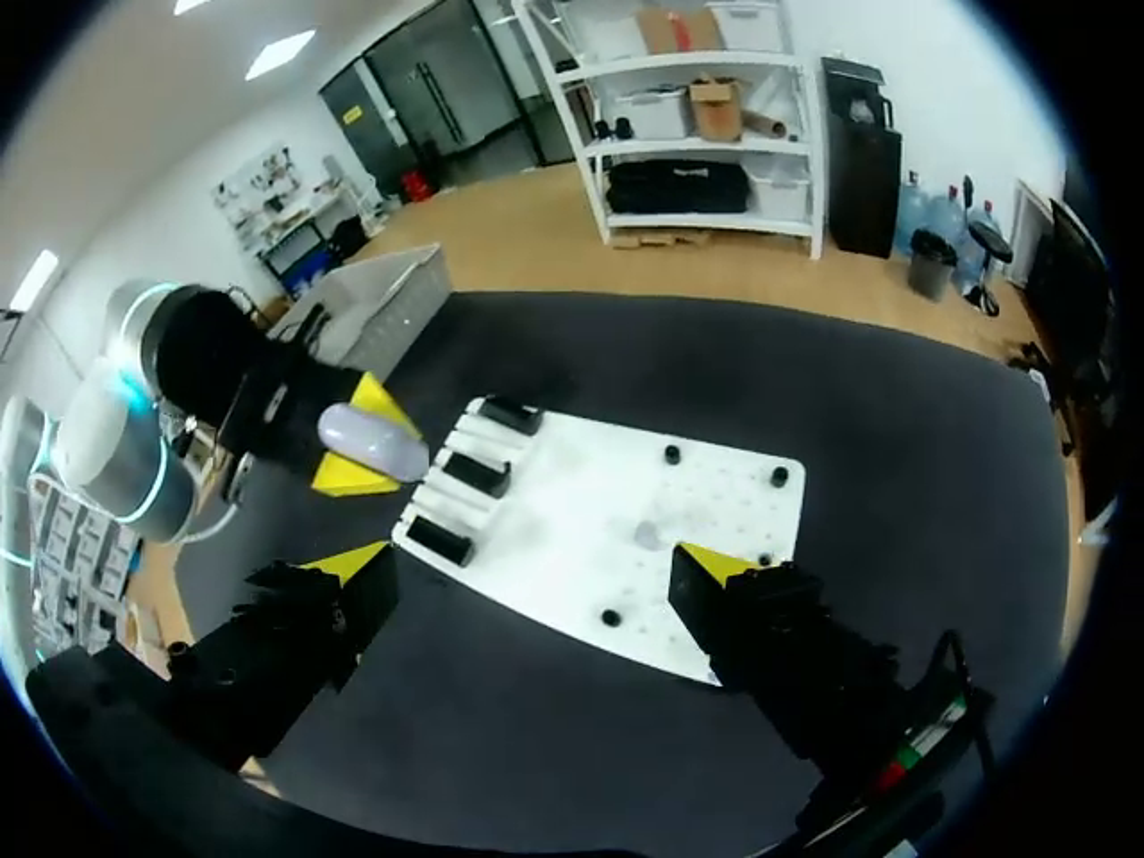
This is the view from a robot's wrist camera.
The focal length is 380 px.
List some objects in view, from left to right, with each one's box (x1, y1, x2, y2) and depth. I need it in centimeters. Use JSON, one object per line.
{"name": "white plastic bin", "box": [270, 245, 452, 381], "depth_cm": 49.9}
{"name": "black office chair", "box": [327, 216, 368, 268], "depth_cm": 367.2}
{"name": "white board", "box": [393, 399, 806, 685], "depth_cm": 25.8}
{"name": "white metal shelf", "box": [585, 132, 812, 159], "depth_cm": 111.6}
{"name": "black bag", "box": [606, 159, 749, 214], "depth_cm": 161.0}
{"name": "white plastic bin", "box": [611, 88, 690, 139], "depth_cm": 119.8}
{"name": "white plastic bin", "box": [742, 154, 810, 222], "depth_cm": 125.3}

